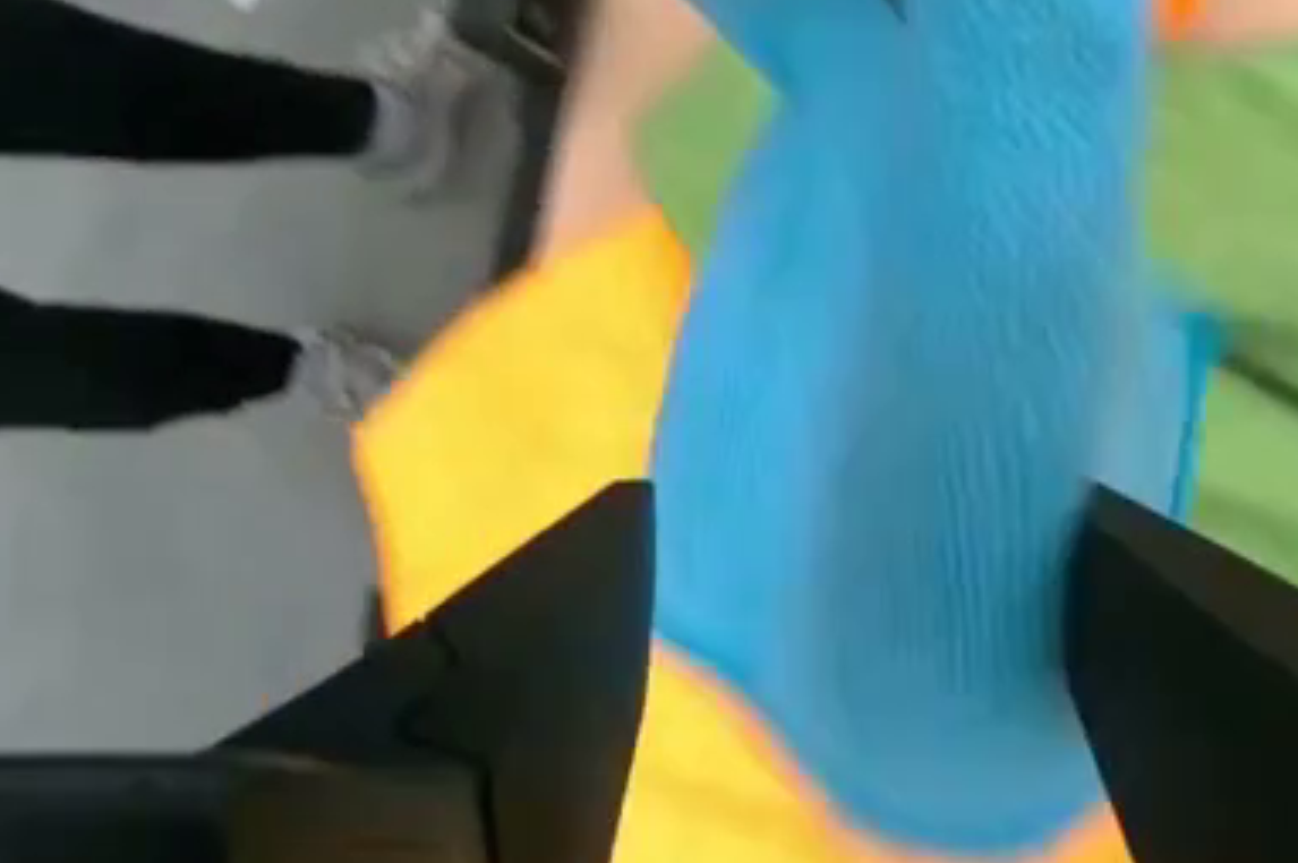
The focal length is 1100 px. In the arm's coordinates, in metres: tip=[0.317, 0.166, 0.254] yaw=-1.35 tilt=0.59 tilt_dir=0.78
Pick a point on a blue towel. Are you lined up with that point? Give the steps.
Blue towel: pixel (922, 297)
Spot straight below the gripper: (867, 519)
Error right in the image ≈ 0.008 m
Error up in the image ≈ 0.021 m
Image right, in the arm's axes = (cos(yaw), sin(yaw)) = (cos(-1.35), sin(-1.35)) = (0.219, -0.976)
Image up, in the arm's axes = (-sin(yaw), cos(yaw)) = (0.976, 0.219)
Move = error right × image right + error up × image up = 0.008 × (0.219, -0.976) + 0.021 × (0.976, 0.219) = (0.022, -0.003) m
Goal = tip + move = (0.317, 0.166) + (0.022, -0.003) = (0.339, 0.163) m
Distance to move = √(0.022² + (-0.003)²) = 0.022 m
Lined up (within 0.02 m)? 0.022 ≥ 0.02, so no
